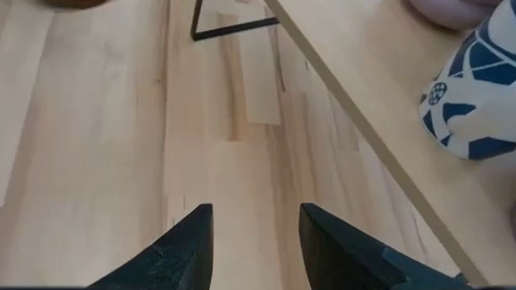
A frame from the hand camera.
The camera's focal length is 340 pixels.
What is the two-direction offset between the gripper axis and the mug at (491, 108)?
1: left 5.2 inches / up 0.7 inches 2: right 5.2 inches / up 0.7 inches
2

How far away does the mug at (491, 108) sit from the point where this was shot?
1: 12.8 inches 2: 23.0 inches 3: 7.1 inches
3

